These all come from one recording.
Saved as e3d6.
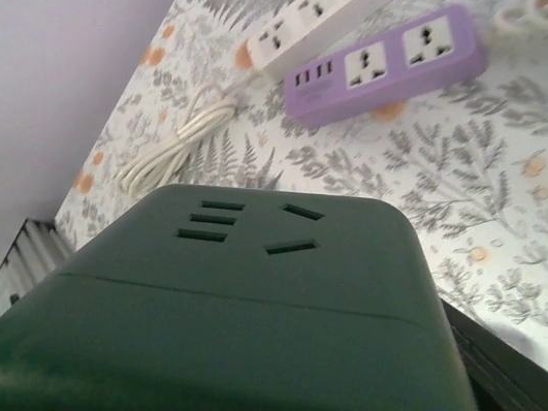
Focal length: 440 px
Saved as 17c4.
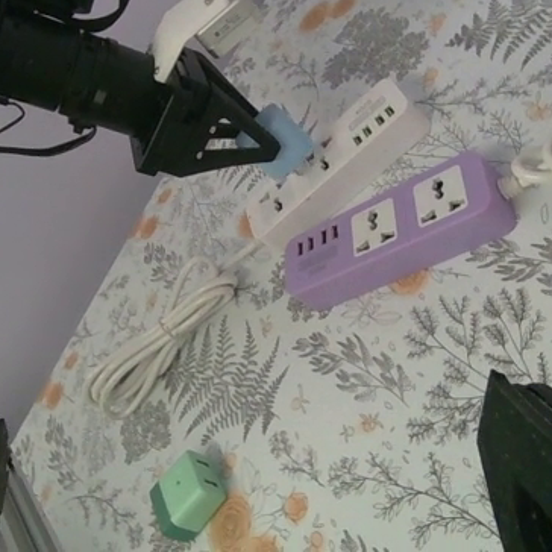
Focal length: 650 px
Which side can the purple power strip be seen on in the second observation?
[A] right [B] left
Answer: A
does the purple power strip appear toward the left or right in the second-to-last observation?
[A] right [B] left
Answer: A
